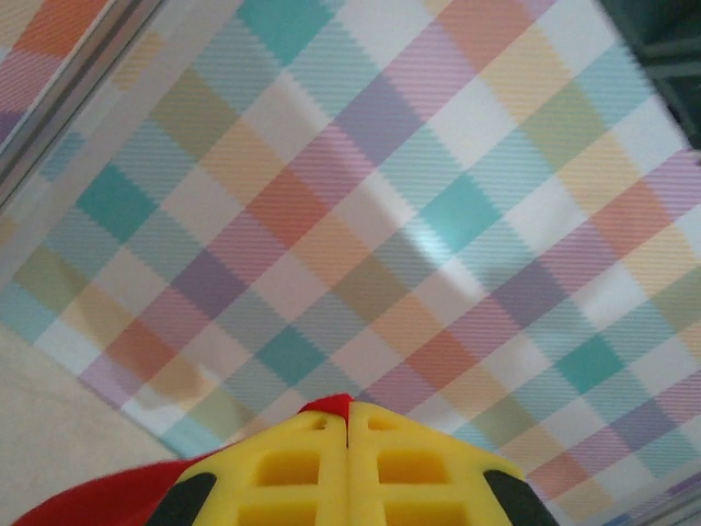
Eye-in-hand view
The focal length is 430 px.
**Determine whether the point at (571, 423) is positioned at a distance of less than 50 in from the camera.**
Yes

**what is distance between the point at (571, 423) and the point at (319, 408)**
Approximately 32.1 in.

**Which is nearer in depth, the point at (259, 356) or the point at (319, 408)?**
Going with the point at (319, 408).

**In this picture, how far from the camera is the point at (236, 21)?**
It's 20.7 in away.

**Tell me if the point at (533, 429) is beyond 48 in from the camera.**
No

**So how far away from us is the point at (113, 155) in this picture?**
Estimated at 23.0 in.

